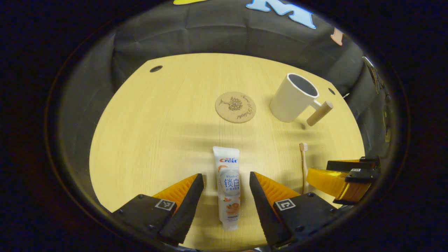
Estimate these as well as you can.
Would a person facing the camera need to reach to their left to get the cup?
yes
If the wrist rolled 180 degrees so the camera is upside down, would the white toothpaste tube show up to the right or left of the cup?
right
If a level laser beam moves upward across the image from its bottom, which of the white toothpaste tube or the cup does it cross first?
the white toothpaste tube
